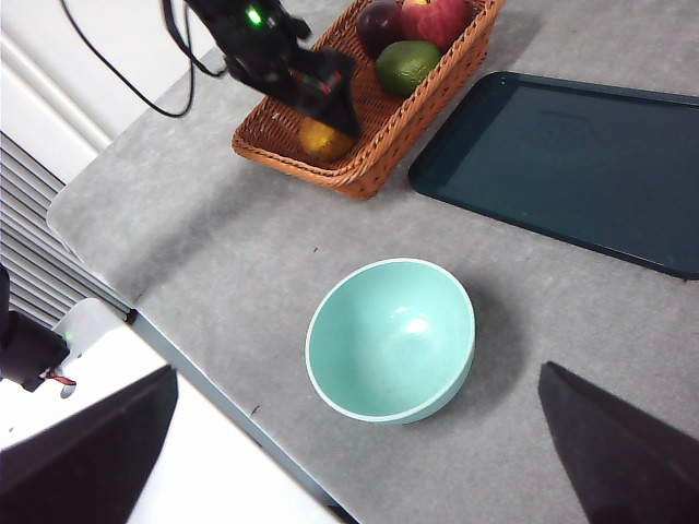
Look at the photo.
**Which is nearer to the camera, would you say: the spot at (589,106) or the spot at (267,225)?**
spot at (589,106)

**the depth at the dark tray located at (567,164), in cm?**
41.6

**How much farther off is the spot at (265,309) than the spot at (478,277), in cm?**
6.6

**The spot at (354,357) is less than 70 cm from camera, true? Write 1 for yes and 0 for no.**
1

**Estimate depth: the spot at (52,118). Measure in cm.**
129.0

